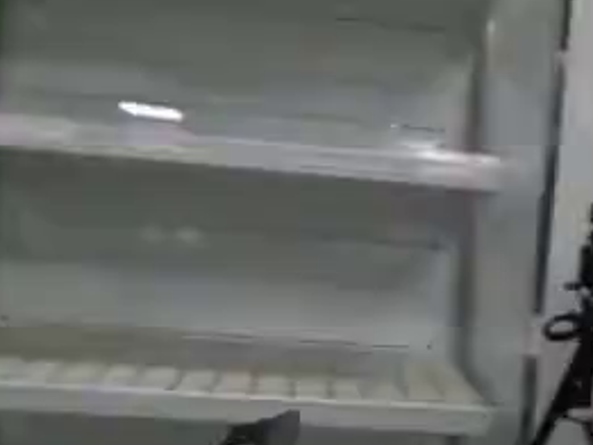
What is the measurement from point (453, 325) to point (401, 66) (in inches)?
20.24

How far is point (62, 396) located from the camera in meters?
1.073

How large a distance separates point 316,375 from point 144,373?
0.868ft

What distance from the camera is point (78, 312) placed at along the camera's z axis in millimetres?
1457

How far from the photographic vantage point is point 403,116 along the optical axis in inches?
57.91

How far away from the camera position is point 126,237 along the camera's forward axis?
1.455m

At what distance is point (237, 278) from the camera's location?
145.4cm

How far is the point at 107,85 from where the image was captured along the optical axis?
1.479 meters

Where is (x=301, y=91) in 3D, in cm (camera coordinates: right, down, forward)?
(1.5, -25.2, 147.6)

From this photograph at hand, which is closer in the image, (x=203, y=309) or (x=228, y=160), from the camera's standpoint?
(x=228, y=160)

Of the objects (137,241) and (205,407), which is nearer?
(205,407)

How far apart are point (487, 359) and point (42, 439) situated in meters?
0.826

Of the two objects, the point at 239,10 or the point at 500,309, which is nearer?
the point at 500,309

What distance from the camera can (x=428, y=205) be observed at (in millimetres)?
1438

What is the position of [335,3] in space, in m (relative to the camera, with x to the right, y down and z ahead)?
(0.079, -0.421, 1.461)

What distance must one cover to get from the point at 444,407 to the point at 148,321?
63.2 cm

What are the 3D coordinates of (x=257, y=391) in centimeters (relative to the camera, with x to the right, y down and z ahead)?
(-5.3, 24.9, 111.6)

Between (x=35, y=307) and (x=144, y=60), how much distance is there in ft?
1.643

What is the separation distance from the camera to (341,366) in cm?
126.9

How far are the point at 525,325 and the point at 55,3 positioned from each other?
41.26 inches

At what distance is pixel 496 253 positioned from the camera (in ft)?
3.777
